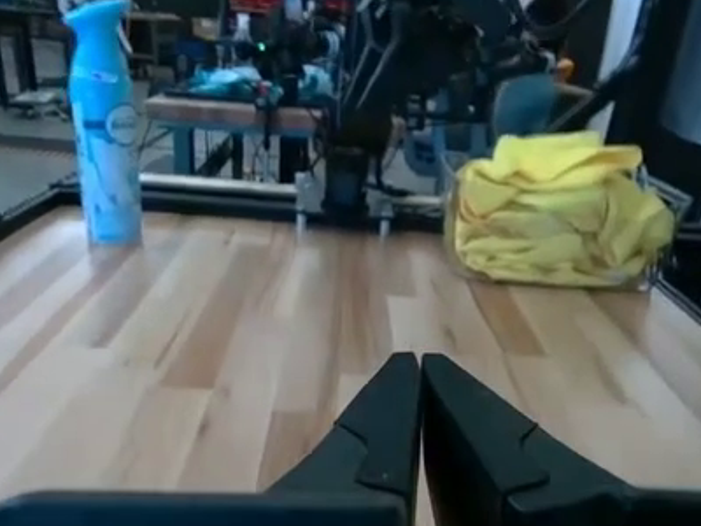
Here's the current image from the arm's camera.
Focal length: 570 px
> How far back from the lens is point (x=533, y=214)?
58 cm.
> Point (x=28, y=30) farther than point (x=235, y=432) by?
399 cm.
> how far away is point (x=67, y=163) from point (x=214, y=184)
339 cm.
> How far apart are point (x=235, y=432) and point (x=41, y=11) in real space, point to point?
473 cm.
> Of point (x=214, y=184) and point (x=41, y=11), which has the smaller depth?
Point (x=214, y=184).
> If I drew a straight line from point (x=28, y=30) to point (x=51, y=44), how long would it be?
17 cm.
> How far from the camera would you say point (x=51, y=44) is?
448 cm.
